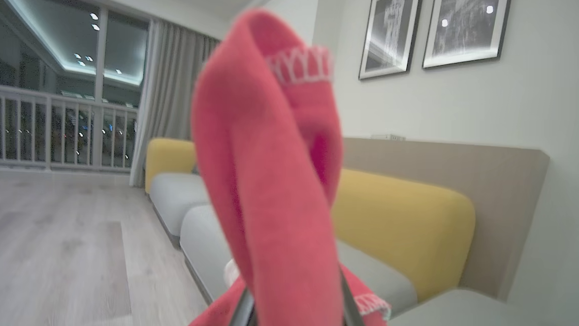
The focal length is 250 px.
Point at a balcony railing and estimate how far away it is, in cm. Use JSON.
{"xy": [37, 128], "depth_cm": 302.0}
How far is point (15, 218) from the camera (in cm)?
177.9
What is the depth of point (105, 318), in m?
0.976
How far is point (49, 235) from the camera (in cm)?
161.2
